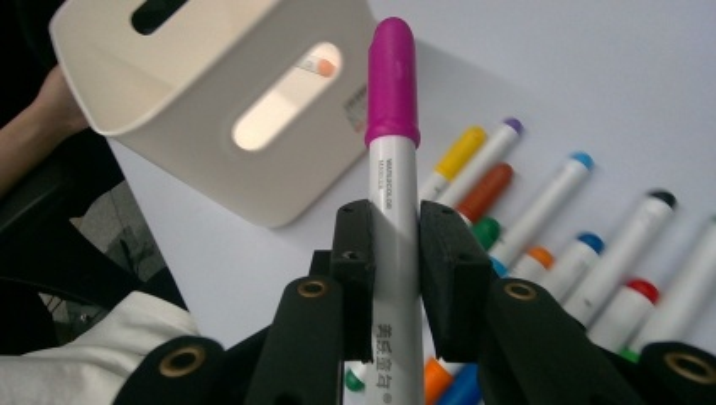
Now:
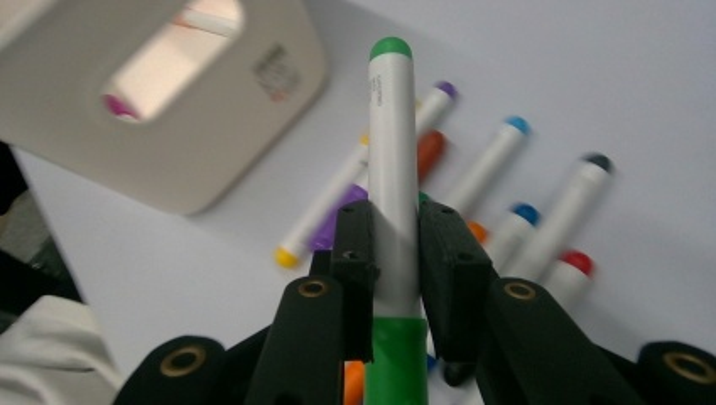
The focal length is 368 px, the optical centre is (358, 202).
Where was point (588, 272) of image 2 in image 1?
[654, 299]
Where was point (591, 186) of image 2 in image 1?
[655, 220]
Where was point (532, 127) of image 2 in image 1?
[597, 162]
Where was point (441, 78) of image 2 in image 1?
[509, 114]
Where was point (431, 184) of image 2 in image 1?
[499, 212]
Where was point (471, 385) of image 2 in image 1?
hidden
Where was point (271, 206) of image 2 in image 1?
hidden
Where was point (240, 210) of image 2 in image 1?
[320, 225]
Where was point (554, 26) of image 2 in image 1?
[619, 68]
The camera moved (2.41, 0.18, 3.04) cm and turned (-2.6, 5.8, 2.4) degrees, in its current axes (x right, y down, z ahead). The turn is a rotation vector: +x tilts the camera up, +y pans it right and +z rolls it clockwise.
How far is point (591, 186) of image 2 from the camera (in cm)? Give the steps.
In image 1: (655, 220)
Lens distortion: small
Without the rotation = (655, 220) rotated by (2.6, -5.8, -2.4) degrees = (598, 192)
Disparity in x = 598 - 591 = 7 px, too small to triangulate
Depth by eye ~ 18.1 cm
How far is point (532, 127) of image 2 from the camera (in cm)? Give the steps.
In image 1: (597, 162)
Lens distortion: small
Without the rotation = (597, 162) rotated by (2.6, -5.8, -2.4) degrees = (546, 139)
Disparity in x = 546 - 532 = 14 px
Pixels from centre = 546 - 358 = 188 px
Depth = (focal length * move right - pixels from centre * move ahead) / disparity = (368 * 2.41 - 188 * 3.04) / 14 = (886.88 - 571.52) / 14 = 315.36 / 14 = 22.5 cm
